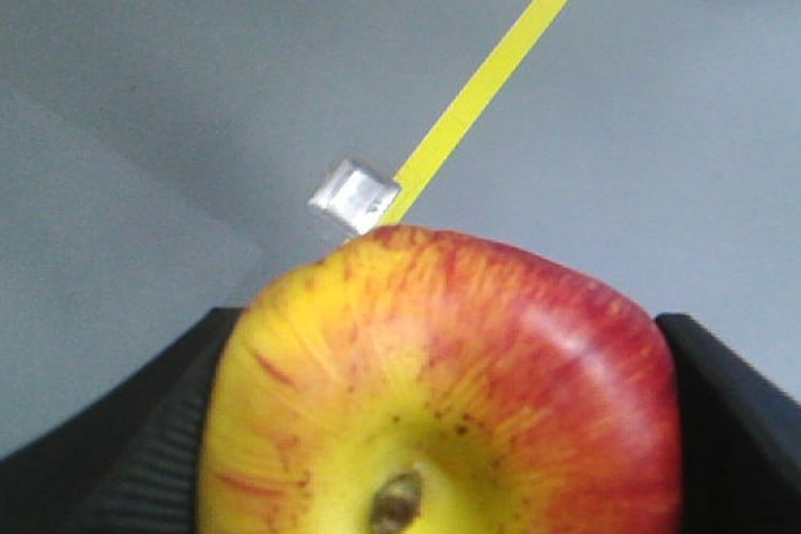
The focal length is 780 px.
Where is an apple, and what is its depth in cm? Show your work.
Position in the image: (440, 404)
Edges: (212, 401), (675, 401)
Apparent span = 675 - 212 = 463 px
Real span ≈ 6.1 cm
Depth = focal length × real span / apparent span = 780 × 6.1 / 463 = 10.3 cm
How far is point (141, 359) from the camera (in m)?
1.164
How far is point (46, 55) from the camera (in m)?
1.489
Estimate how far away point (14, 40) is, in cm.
152.1
